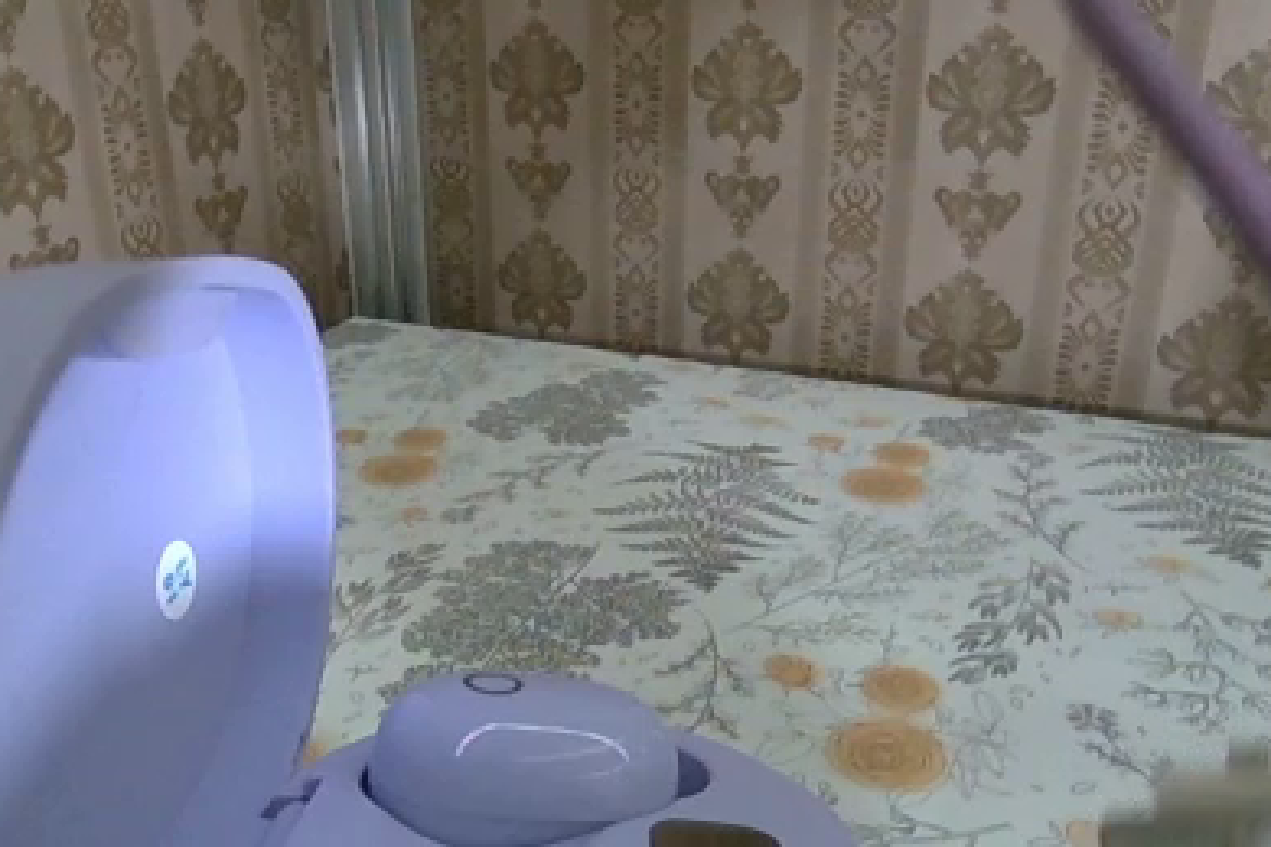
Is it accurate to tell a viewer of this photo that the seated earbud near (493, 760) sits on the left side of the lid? no
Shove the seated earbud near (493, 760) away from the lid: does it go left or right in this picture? right
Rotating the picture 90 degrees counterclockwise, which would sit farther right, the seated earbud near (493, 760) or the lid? the seated earbud
